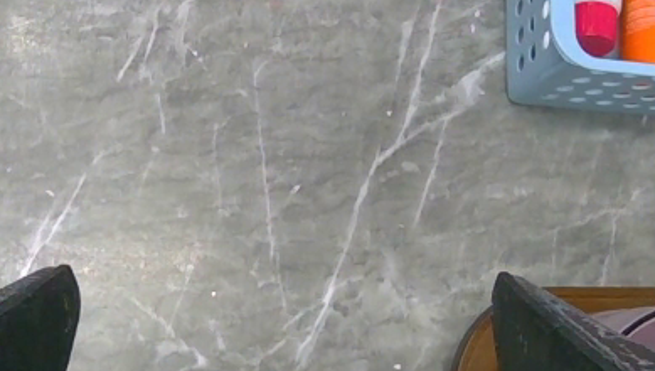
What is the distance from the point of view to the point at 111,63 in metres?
0.352

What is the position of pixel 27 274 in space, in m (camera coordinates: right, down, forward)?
(-0.137, 0.041, 0.328)

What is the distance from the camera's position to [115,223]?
0.339 m

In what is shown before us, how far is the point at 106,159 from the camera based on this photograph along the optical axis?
344mm

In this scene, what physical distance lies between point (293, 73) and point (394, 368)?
154mm

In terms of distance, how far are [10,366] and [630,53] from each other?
346 mm

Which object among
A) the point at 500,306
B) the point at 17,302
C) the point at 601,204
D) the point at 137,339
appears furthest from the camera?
the point at 601,204

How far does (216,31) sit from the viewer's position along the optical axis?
36.4 cm

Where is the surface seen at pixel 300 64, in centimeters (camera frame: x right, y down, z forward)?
(-1.4, -6.1, 36.9)

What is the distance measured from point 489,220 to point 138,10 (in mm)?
204

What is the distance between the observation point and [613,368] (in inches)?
3.69

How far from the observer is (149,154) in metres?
0.348

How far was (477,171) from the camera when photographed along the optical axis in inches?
14.80

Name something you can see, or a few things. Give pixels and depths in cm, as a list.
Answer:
- veined grey marble tabletop [106,96]: 34.9 cm

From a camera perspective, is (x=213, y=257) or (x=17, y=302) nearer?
(x=17, y=302)

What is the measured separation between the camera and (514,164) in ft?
1.247

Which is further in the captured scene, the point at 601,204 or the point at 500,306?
the point at 601,204

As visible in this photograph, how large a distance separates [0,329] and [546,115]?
32.8cm
